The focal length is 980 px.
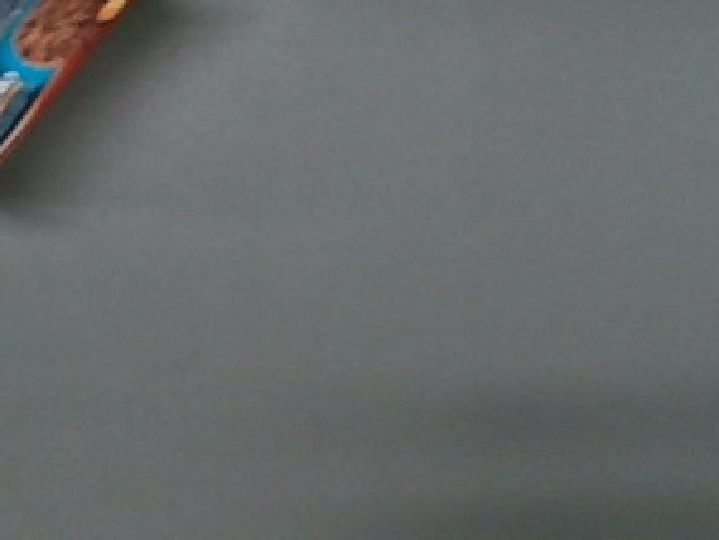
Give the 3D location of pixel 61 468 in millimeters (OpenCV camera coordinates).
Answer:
(-171, 114, 555)

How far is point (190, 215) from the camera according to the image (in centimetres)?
54.1

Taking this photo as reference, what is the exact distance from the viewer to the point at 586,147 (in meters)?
0.542

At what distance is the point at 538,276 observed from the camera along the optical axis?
0.549 meters

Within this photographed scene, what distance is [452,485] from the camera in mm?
558

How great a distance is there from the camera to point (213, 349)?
54.9 centimetres

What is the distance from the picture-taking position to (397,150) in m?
0.539

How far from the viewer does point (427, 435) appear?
55.5 cm

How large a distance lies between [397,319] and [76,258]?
182mm

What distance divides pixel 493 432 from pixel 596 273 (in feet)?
0.351

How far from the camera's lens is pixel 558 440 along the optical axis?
0.558m

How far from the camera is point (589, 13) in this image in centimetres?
53.4

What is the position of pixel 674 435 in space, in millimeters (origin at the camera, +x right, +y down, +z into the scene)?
(180, 95, 559)

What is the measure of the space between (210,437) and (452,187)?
0.196 metres

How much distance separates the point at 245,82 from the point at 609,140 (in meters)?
0.201

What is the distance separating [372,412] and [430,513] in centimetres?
6.9

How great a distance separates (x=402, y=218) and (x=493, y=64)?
0.315 feet

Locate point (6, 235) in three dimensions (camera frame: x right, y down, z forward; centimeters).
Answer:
(-19.7, -1.9, 54.2)
